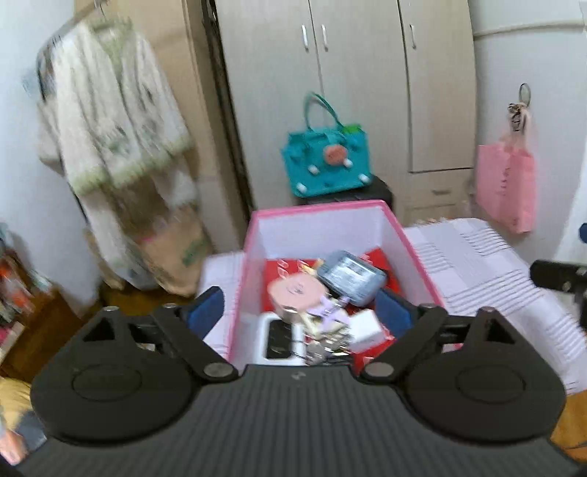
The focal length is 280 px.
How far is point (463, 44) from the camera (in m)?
0.822
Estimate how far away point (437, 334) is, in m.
0.076
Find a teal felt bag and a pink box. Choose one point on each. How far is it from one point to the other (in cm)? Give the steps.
Teal felt bag: pixel (329, 159), depth ≈ 91.7 cm
Pink box: pixel (357, 227), depth ≈ 44.1 cm
Offset across the image ≈ 23.3 cm
Depth offset = 91.7 − 44.1 = 47.6 cm
Distance = √(offset across the image² + depth offset²) = √(23.3² + 47.6²) = 53.0 cm
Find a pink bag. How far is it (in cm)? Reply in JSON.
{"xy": [506, 173], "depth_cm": 77.7}
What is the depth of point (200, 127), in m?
1.144
